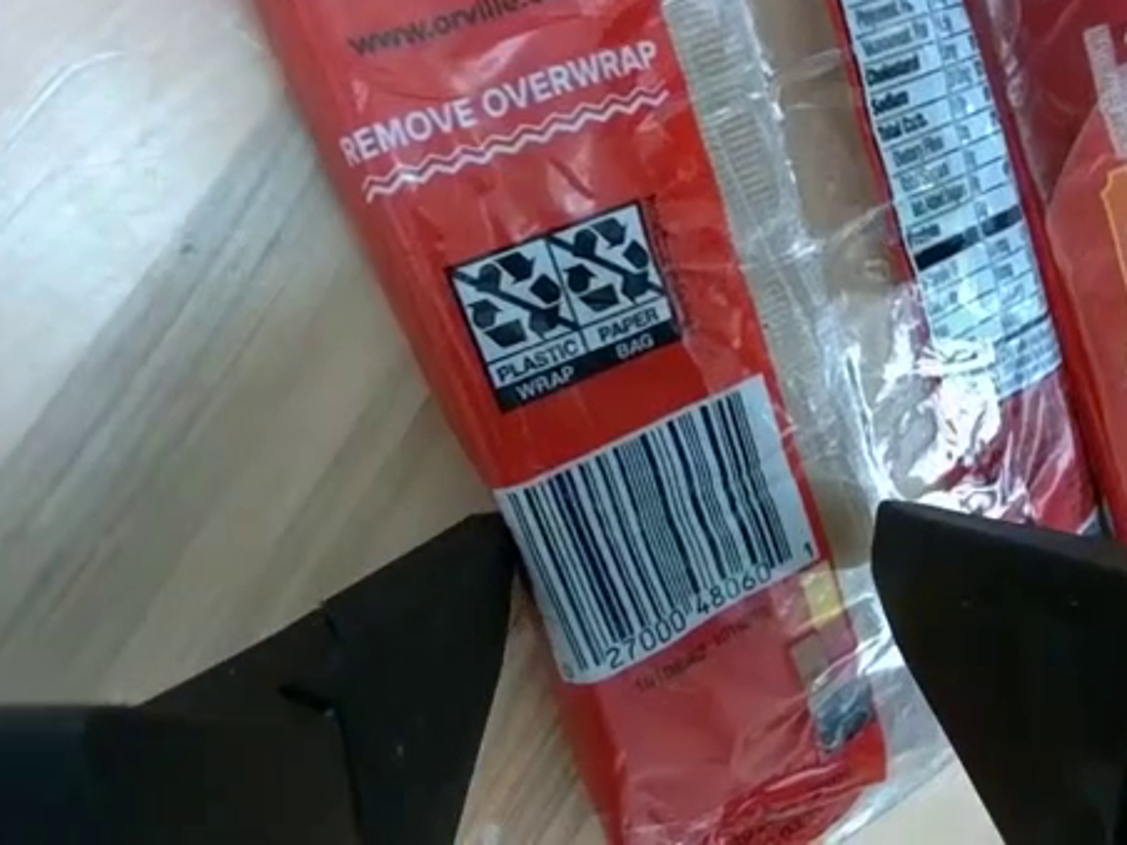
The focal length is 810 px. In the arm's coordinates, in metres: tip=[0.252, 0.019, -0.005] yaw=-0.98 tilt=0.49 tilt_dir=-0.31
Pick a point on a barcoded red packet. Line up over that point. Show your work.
Barcoded red packet: pixel (604, 422)
Going straight down, the gripper lands at: (685, 544)
Offset right in the image ≈ -0.014 m
Offset up in the image ≈ 0.018 m
Image right, in the arm's axes = (cos(yaw), sin(yaw)) = (cos(-0.98), sin(-0.98)) = (0.557, -0.830)
Image up, in the arm's axes = (-sin(yaw), cos(yaw)) = (0.830, 0.557)
Move = offset right × image right + offset up × image up = -0.014 × (0.557, -0.830) + 0.018 × (0.830, 0.557) = (0.007, 0.022) m
Target = tip + move = (0.252, 0.019) + (0.007, 0.022) = (0.259, 0.041) m
Length of the move = √(0.007² + 0.022²) = 0.023 m
Lined up already (within 0.02 m)? 0.023 ≥ 0.02, so no
